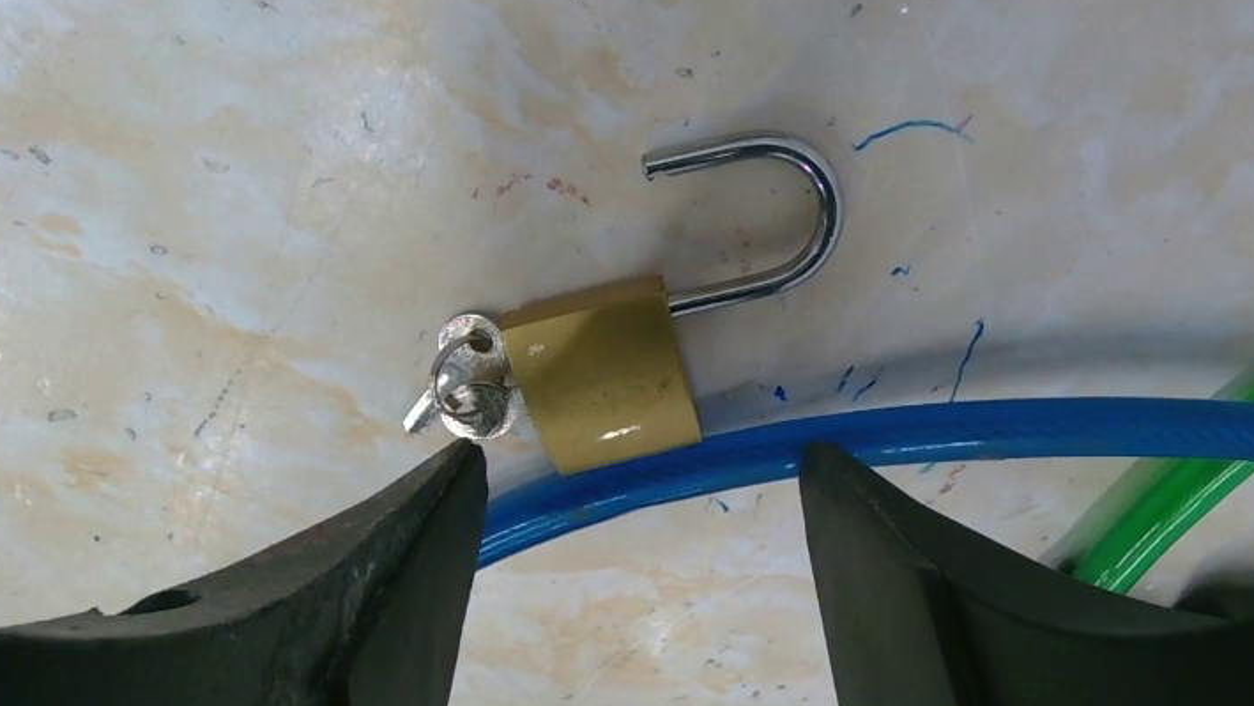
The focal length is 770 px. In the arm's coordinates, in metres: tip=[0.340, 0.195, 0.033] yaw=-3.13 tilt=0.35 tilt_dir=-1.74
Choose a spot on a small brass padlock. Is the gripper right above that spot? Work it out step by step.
Small brass padlock: pixel (588, 347)
Going straight down, the gripper lands at: (647, 439)
Gap right in the image ≈ -0.011 m
Gap up in the image ≈ 0.020 m
Image right, in the arm's axes = (cos(yaw), sin(yaw)) = (cos(-3.13), sin(-3.13)) = (-1.000, -0.012)
Image up, in the arm's axes = (-sin(yaw), cos(yaw)) = (0.012, -1.000)
Move = gap right × image right + gap up × image up = -0.011 × (-1.000, -0.012) + 0.020 × (0.012, -1.000) = (0.011, -0.020) m
Target = tip + move = (0.340, 0.195) + (0.011, -0.020) = (0.351, 0.175) m
Length of the move = √(0.011² + (-0.020)²) = 0.023 m
Lined up (within 0.02 m)? 0.023 ≥ 0.02, so no
